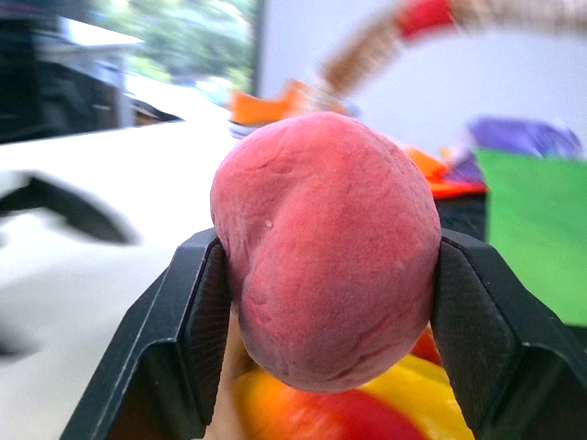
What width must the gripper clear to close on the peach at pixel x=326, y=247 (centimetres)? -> 5.0 cm
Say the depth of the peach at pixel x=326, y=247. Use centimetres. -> 7.3 cm
